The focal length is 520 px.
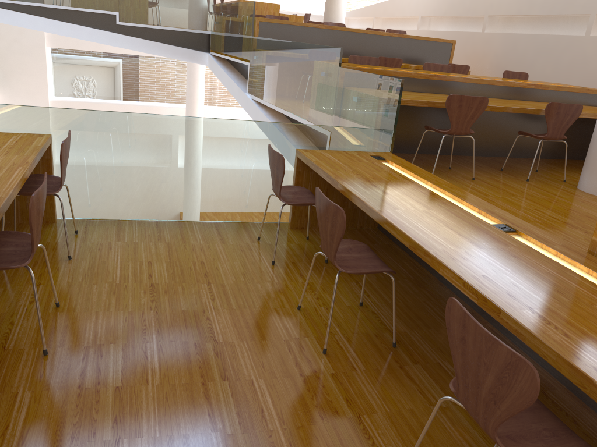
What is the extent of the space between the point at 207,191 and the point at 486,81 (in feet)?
10.5

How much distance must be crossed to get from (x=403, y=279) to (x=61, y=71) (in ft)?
41.2

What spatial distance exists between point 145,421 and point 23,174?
137 centimetres

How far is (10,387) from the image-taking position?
6.43 feet

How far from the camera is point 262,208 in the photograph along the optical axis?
12.8 ft

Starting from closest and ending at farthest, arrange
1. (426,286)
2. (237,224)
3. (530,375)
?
(530,375) → (426,286) → (237,224)

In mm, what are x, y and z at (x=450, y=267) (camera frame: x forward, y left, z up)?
(1938, -569, -165)

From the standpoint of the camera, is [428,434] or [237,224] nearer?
[428,434]

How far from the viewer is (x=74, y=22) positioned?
8912 millimetres

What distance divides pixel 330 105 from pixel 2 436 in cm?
391

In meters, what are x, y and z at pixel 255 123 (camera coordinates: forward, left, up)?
(3.68, 0.31, 0.71)

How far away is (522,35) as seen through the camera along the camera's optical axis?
25.3 feet

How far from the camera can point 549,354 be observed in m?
1.47

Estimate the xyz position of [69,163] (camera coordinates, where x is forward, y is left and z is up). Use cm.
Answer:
(350, 155, 40)

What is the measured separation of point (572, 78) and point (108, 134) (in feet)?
20.0

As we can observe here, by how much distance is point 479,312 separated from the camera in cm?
290

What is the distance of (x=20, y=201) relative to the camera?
342 centimetres

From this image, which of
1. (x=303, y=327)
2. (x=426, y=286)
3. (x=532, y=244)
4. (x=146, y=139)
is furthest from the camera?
(x=146, y=139)

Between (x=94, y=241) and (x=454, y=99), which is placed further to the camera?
(x=454, y=99)

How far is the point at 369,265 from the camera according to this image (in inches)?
96.8

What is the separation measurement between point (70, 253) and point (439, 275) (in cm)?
228

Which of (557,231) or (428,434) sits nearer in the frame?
(428,434)

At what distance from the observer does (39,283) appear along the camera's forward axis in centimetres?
274
